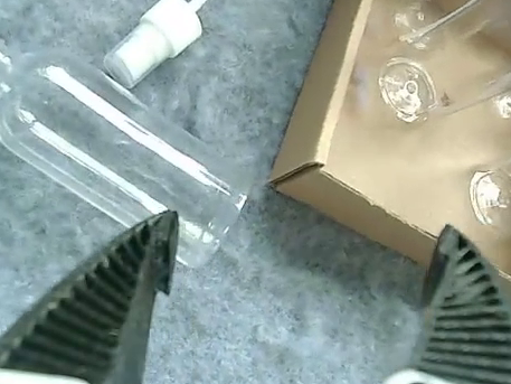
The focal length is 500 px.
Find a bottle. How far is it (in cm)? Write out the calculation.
Pixel: (59, 114)
Edges: (65, 186), (128, 92)
Size in the image = sqrt((128 - 65)**2 + (186 - 92)**2) = 113 px
Actual size ~ 4.8 cm
Depth = focal length * actual size / size in the image = 500 * 4.8 / 113 = 21.2 cm
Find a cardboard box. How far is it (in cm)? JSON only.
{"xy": [393, 183], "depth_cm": 25.0}
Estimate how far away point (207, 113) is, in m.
0.23
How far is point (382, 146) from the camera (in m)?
0.25
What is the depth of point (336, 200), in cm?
21.0
